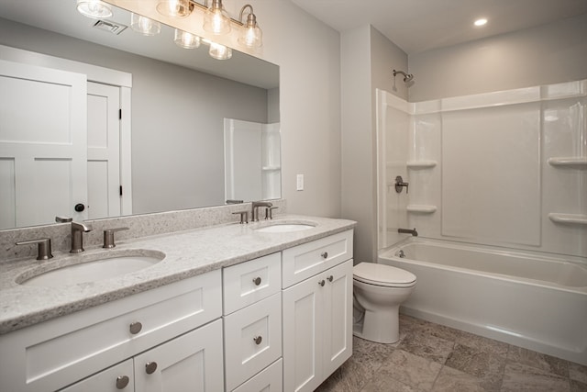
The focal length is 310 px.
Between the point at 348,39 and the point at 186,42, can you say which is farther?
the point at 348,39

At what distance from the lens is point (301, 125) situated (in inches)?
91.3

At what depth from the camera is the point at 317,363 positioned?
1.56 metres

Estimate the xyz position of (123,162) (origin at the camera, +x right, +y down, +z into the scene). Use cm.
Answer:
(-75, -15, 136)

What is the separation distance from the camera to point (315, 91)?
245cm

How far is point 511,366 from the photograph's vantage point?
6.30 feet

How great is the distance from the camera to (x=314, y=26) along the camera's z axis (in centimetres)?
242

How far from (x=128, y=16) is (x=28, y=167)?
77 cm

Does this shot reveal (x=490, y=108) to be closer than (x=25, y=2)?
No

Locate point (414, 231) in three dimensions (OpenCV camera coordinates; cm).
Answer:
(120, 36, 309)

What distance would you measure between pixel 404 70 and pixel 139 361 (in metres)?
3.34

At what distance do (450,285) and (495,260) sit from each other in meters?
0.72

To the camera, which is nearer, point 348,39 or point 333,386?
point 333,386

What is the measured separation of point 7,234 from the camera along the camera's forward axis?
1.07 m

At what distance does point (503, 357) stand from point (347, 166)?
1.74 m

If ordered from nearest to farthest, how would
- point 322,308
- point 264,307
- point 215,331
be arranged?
point 215,331, point 264,307, point 322,308

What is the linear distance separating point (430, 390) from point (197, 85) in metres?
2.11

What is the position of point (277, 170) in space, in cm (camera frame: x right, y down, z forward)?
(-11, -18, 213)

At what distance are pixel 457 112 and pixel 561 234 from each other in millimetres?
1375

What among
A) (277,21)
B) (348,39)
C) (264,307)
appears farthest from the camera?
(348,39)

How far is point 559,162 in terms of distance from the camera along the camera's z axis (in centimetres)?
251

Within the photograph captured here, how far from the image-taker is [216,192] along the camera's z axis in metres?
1.76

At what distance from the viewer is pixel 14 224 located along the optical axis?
109 cm
